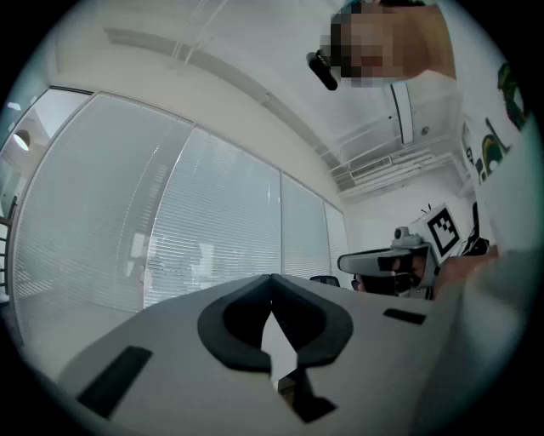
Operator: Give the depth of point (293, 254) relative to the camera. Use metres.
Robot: Point (293, 254) sits about 1.364 m away.
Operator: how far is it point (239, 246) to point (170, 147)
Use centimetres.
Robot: Somewhere around 93.2 cm.
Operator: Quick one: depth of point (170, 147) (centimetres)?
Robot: Maybe 73.9 cm.
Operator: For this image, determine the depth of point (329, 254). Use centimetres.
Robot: 195.9 cm from the camera.
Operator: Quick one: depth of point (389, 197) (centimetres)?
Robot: I'd say 258.9 cm.
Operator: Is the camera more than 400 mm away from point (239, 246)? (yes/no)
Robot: Yes
